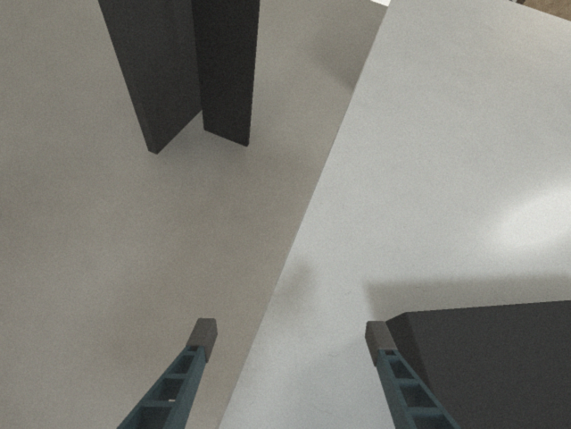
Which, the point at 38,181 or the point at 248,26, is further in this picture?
the point at 38,181

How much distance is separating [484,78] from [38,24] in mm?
2750

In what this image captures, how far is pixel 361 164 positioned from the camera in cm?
30.8

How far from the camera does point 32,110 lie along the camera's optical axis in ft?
4.732

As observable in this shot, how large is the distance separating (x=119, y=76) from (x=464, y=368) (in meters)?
2.191

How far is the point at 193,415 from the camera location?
2.815ft

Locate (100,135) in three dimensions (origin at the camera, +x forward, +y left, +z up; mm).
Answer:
(1428, 990, 422)

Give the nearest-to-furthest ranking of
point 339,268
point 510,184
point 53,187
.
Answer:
point 339,268 → point 510,184 → point 53,187

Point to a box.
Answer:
(493,362)

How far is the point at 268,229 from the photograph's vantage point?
50.68 inches

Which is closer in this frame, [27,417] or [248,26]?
[27,417]

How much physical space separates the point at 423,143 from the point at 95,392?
1137 millimetres

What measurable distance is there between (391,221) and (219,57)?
48.71 inches

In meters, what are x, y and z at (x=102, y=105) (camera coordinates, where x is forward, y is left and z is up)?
(1.555, 1.068, 0.636)

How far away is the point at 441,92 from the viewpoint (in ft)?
1.438

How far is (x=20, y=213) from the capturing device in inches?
44.20

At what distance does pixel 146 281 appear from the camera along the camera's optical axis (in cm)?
105.8

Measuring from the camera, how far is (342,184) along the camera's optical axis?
0.285 metres
